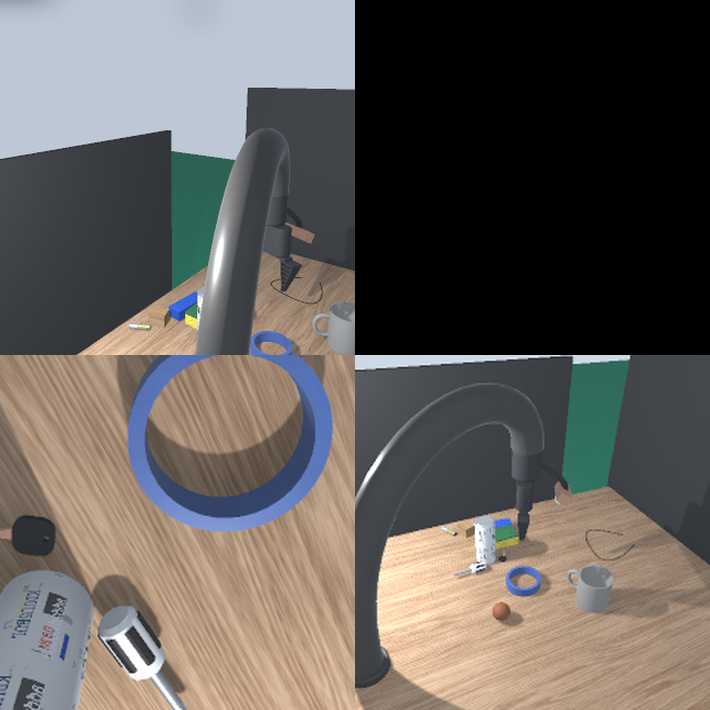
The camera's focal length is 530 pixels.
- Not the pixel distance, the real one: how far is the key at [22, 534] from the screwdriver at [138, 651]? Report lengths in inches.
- 3.5 inches.
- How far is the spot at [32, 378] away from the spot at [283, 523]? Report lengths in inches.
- 5.7 inches.
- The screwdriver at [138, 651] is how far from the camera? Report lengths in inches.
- 11.5 inches.
